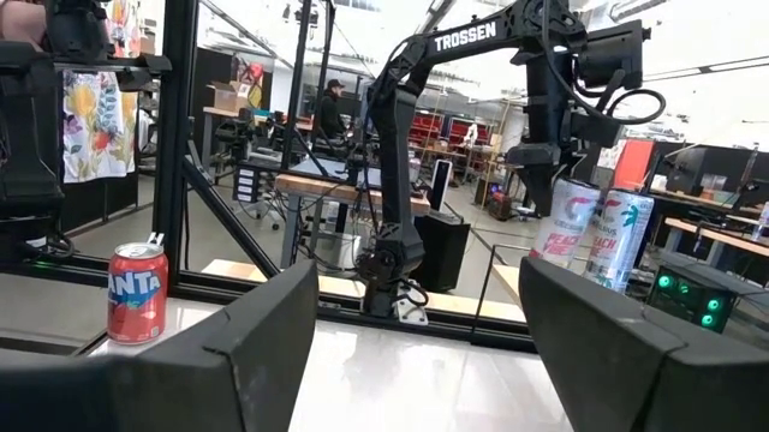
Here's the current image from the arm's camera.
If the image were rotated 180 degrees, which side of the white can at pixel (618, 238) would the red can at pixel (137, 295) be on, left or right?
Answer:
right
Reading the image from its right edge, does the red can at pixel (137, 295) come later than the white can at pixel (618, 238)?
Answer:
yes
